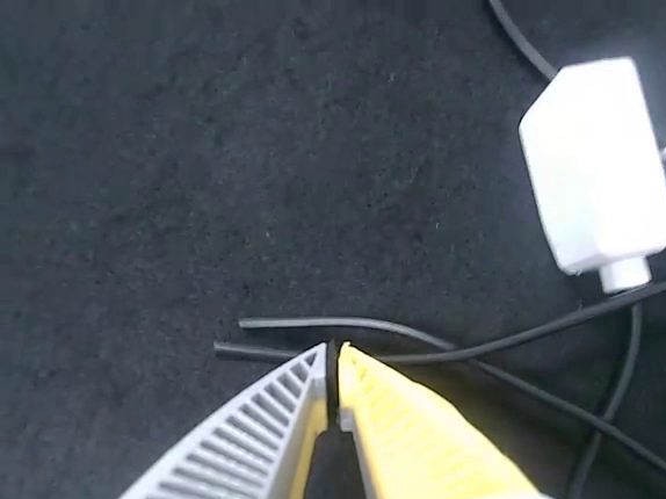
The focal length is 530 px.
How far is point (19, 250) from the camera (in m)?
0.15
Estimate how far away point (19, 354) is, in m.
0.14
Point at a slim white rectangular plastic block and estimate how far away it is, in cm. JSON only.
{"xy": [594, 163], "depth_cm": 12.9}
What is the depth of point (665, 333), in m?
0.15
